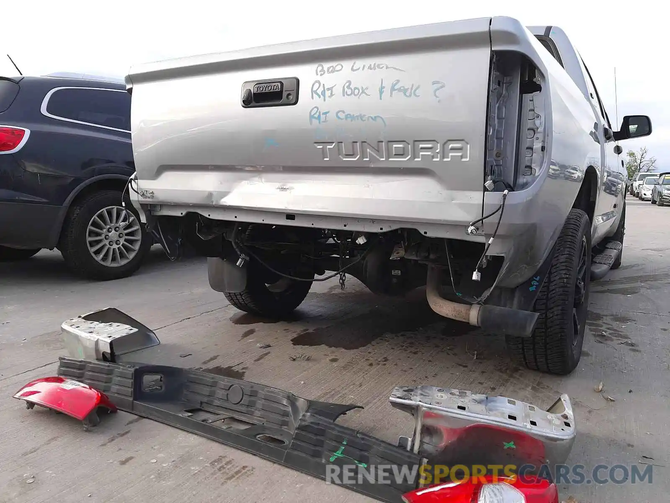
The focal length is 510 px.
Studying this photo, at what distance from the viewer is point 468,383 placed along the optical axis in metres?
2.86

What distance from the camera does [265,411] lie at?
236 centimetres

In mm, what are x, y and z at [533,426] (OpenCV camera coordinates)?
(725, 637, 1869)

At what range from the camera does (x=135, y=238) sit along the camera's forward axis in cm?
532

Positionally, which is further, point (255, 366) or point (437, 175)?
point (255, 366)

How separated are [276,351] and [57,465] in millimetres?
1472

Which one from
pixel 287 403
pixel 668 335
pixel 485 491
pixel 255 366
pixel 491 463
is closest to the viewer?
pixel 485 491

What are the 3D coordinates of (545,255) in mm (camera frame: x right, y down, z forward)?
(1005, 19, 2438)

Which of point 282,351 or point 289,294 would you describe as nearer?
point 282,351

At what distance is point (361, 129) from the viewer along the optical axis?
230 centimetres

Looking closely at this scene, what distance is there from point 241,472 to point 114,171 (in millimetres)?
3963

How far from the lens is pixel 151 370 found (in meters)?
2.59

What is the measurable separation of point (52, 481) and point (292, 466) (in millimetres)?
924

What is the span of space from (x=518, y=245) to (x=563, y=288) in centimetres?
62

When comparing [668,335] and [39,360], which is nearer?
[39,360]

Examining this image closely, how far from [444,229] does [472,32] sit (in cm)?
80

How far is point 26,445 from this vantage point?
2209mm

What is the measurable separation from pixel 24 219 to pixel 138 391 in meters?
2.82

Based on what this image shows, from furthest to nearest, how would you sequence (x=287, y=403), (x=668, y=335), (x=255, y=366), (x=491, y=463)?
(x=668, y=335)
(x=255, y=366)
(x=287, y=403)
(x=491, y=463)

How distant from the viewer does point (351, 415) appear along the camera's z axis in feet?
8.20

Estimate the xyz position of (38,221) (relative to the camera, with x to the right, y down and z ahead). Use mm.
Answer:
(-2665, -266, 4602)

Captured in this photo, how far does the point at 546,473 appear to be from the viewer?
1.95 m

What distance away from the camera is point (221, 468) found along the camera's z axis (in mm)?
2064
